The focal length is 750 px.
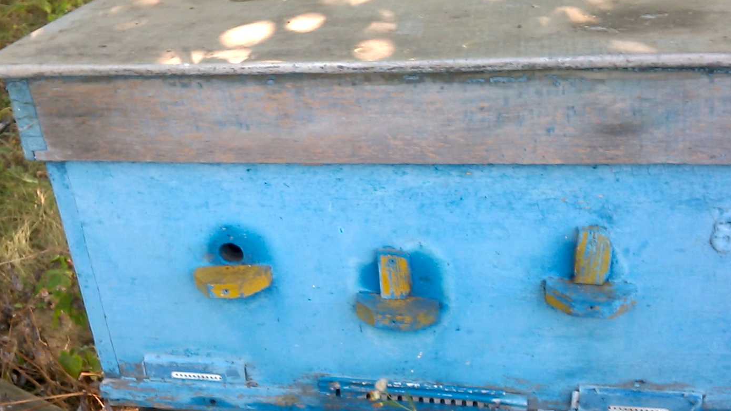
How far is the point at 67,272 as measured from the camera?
264cm

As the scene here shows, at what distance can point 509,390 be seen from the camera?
1.78 m

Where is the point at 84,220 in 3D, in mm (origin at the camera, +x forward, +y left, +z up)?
(1731, 659, -35)

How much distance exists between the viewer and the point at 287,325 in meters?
1.79

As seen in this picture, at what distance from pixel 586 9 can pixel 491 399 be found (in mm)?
926

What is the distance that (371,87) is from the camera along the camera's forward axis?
1.45 metres

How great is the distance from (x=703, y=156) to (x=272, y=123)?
83 cm

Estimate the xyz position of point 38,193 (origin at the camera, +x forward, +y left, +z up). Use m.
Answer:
(3.62, 1.60, 0.06)

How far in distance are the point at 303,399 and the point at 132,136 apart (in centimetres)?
79

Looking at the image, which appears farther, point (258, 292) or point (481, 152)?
point (258, 292)

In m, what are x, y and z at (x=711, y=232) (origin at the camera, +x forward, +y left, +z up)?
(1.50, -0.69, -0.05)

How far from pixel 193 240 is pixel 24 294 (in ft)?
5.65

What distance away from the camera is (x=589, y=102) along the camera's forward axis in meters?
1.39

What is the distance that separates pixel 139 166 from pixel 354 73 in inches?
21.6

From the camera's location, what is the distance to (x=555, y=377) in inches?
68.3

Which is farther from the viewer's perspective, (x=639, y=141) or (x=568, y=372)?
(x=568, y=372)

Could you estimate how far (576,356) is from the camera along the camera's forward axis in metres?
1.70

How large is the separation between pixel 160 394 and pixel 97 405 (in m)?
0.81

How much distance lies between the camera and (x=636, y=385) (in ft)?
5.59

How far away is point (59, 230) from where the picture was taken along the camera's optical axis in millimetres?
3395
